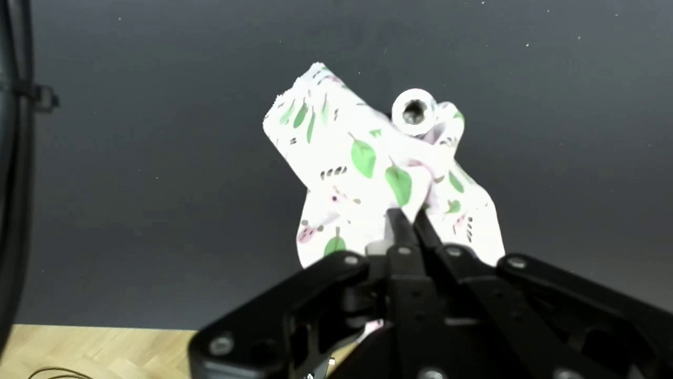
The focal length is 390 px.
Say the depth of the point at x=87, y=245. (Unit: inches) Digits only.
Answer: 16.3
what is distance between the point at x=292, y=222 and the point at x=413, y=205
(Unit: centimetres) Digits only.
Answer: 26.3
